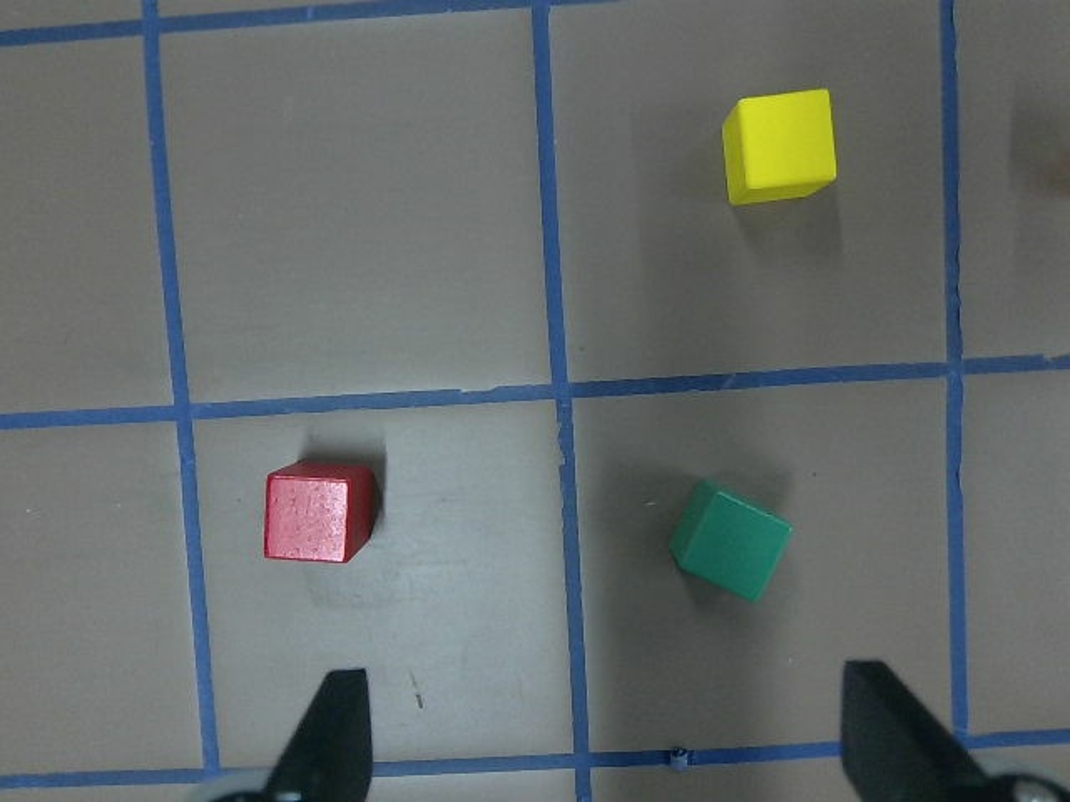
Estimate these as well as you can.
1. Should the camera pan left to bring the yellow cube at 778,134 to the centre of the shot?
no
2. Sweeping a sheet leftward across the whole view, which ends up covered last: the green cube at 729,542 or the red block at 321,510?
the red block
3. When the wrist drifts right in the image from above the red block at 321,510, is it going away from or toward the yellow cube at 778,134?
toward
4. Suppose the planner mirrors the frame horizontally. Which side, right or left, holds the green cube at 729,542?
left
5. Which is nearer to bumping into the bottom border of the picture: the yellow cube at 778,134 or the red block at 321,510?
the red block
